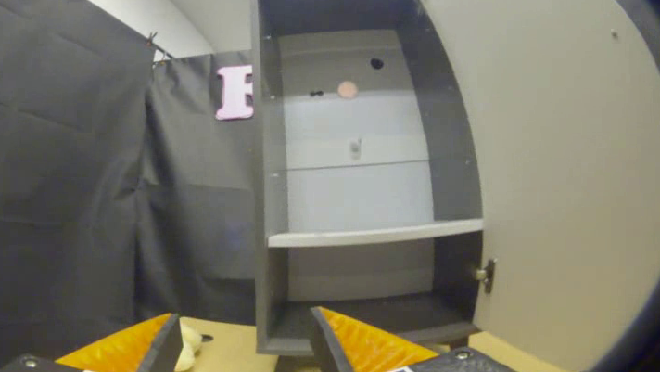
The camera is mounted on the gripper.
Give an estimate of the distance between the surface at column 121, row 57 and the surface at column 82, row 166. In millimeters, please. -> 664 mm.
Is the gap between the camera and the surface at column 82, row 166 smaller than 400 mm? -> Nope.
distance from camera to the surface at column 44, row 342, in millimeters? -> 516 mm.
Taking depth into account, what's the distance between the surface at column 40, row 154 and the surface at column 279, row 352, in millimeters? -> 972 mm.
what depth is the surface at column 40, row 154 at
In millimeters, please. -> 609 mm.
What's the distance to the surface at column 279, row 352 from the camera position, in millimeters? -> 415 mm.
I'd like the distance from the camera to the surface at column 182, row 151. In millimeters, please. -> 1094 mm.
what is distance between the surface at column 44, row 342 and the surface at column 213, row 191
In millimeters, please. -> 961 mm.
